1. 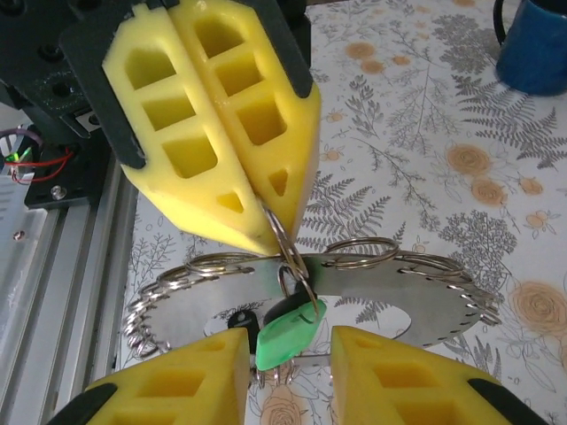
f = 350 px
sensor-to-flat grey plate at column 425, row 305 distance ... 0.113 meters
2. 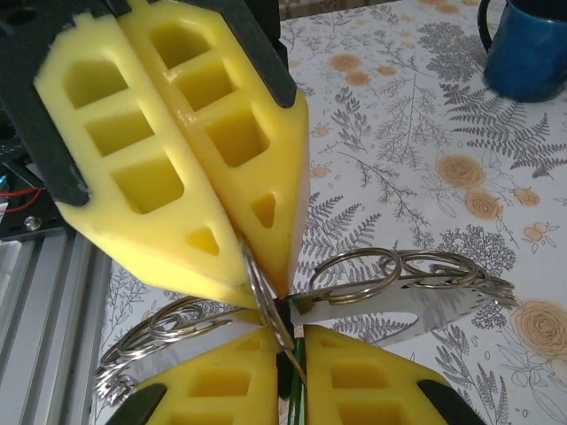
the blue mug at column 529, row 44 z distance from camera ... 0.322 meters
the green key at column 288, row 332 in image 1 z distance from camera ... 0.104 meters
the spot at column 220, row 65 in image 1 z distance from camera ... 0.082 meters
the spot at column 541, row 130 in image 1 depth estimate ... 0.346 meters
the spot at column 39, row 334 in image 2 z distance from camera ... 0.260 meters
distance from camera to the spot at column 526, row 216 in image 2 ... 0.283 meters
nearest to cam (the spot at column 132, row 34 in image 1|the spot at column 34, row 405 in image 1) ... the spot at column 132, row 34 in image 1
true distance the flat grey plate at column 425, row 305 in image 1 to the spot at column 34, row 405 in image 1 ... 0.268 meters
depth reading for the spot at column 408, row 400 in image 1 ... 0.058 meters
